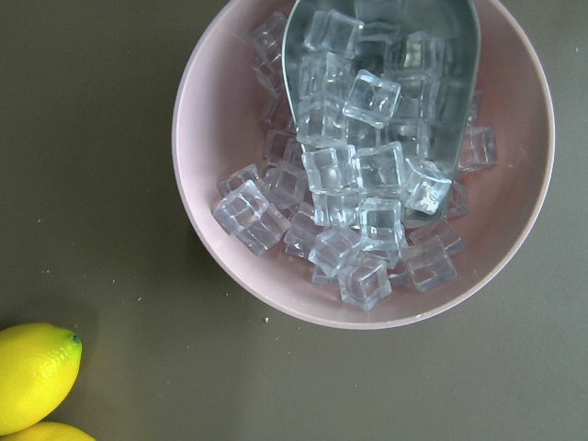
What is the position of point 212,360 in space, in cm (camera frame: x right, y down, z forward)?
(-6.4, 10.9, 32.8)

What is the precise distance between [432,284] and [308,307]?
0.238ft

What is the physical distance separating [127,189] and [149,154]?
0.032m

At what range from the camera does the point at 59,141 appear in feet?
1.073

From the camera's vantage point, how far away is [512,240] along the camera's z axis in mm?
226

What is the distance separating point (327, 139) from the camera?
0.234 meters

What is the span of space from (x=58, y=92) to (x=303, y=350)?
0.274 m

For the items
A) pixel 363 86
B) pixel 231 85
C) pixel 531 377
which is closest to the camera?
pixel 363 86

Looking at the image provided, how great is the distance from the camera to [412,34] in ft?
0.741

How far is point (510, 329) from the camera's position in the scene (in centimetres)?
32.1

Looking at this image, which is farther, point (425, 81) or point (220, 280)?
point (220, 280)

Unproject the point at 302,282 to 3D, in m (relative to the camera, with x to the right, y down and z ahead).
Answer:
(0.005, 0.040, 0.269)

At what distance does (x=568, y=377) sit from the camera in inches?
12.62

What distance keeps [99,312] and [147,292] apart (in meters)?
0.041

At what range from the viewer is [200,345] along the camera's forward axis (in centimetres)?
32.8

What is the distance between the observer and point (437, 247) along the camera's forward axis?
244 millimetres

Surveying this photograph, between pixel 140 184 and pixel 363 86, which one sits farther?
pixel 140 184

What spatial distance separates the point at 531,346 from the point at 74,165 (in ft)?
1.230

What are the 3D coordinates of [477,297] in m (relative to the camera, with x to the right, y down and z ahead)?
(0.138, 0.059, 0.321)

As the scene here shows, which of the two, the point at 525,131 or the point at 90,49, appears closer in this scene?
the point at 525,131

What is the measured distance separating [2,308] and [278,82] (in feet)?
0.906

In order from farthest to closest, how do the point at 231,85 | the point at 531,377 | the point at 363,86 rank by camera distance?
the point at 531,377, the point at 231,85, the point at 363,86

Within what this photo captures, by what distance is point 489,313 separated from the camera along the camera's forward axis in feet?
1.054
